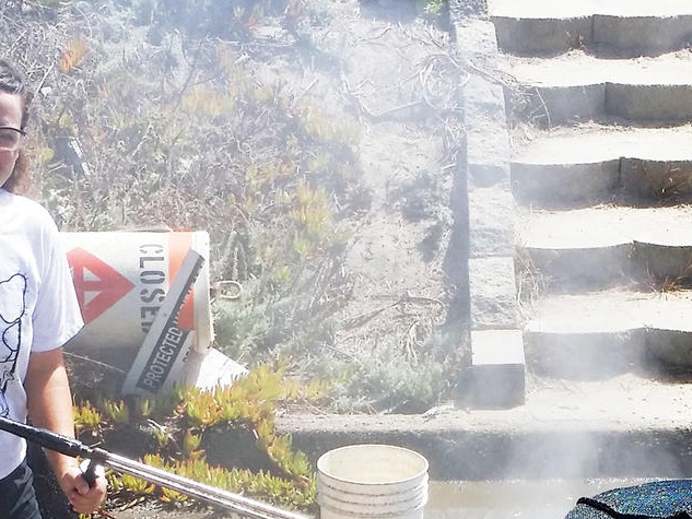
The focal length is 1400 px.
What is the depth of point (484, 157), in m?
7.402
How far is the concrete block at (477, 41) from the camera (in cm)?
826.6
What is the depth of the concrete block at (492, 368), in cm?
622.3
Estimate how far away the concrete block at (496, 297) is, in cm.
661.3
